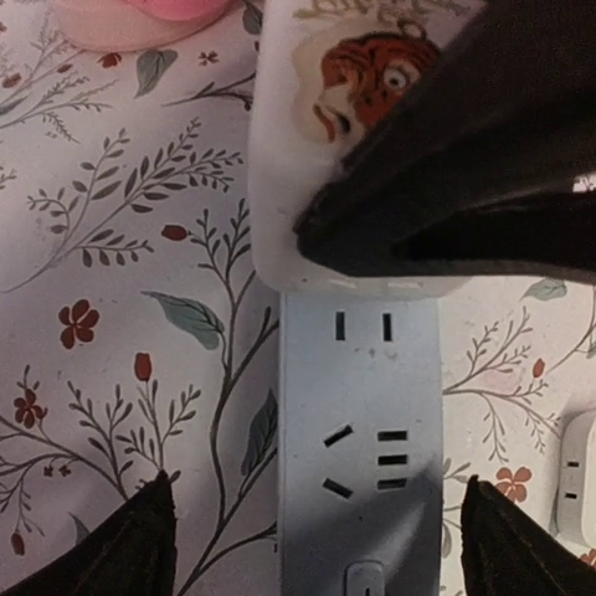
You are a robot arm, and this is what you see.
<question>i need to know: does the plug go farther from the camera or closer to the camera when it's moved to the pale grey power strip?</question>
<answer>Farther</answer>
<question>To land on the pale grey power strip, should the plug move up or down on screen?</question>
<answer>Down</answer>
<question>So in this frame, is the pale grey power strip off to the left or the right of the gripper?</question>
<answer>Right</answer>
